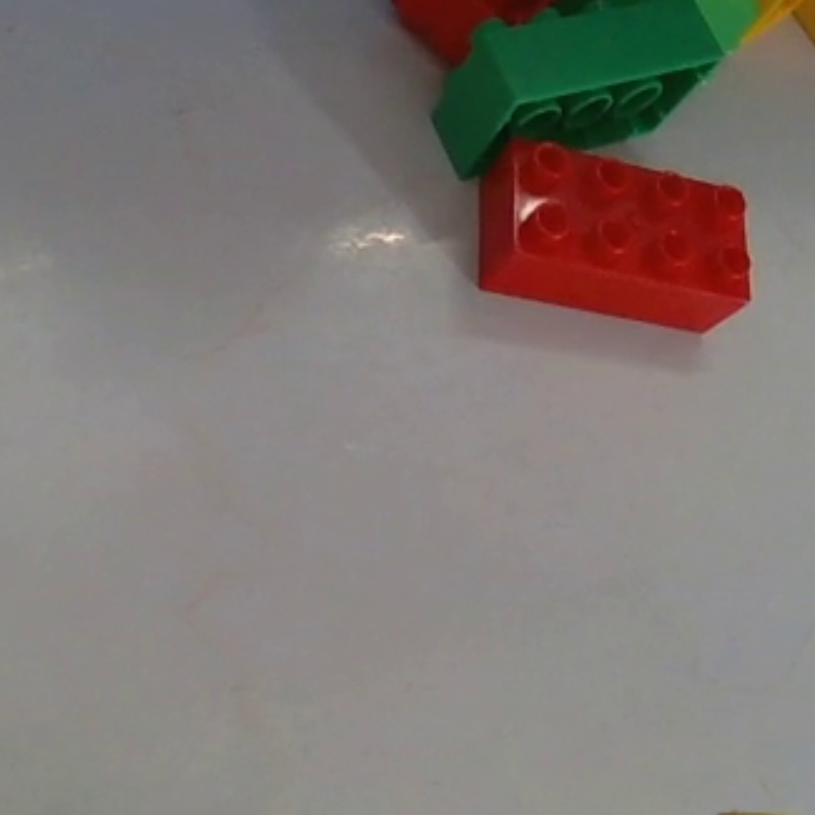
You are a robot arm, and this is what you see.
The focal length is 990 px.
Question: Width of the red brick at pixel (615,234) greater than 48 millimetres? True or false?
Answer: False

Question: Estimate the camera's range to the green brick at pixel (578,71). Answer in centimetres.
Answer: ~22.5 centimetres

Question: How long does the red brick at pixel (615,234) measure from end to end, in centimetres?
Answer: ~6.6 centimetres

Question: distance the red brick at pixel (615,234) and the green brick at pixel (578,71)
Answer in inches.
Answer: ~1.5 inches

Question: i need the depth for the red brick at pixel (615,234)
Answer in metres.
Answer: ~0.228 metres

